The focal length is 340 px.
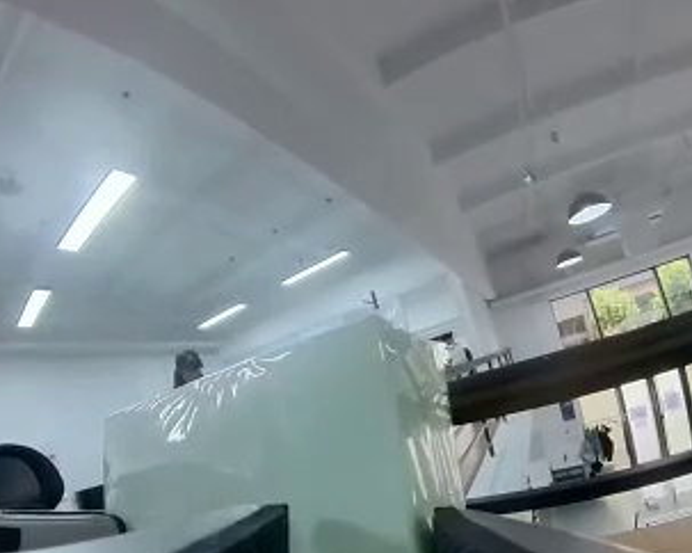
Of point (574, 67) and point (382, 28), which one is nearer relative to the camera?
point (382, 28)

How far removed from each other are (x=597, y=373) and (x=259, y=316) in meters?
6.885

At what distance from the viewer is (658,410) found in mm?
5511

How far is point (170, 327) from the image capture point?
21.858ft

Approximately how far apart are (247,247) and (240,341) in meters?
2.426

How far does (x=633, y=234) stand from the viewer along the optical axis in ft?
18.708

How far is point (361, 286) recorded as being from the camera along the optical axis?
6.328m

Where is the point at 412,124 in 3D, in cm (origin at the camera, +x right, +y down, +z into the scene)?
(77.1, -183.4, 405.2)

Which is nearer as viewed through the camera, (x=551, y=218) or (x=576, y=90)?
(x=576, y=90)

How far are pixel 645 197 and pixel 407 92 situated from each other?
18.122 feet

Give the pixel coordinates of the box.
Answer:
(295,426)

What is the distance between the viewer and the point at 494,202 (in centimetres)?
568.9

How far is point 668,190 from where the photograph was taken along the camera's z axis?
5.312m

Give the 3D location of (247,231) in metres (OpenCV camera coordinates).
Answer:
(-1.515, -0.710, 5.342)

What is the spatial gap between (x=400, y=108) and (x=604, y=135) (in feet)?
11.072

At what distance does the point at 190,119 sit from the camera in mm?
3143

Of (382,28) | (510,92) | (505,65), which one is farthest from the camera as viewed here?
(510,92)

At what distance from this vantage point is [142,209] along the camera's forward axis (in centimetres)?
407.6
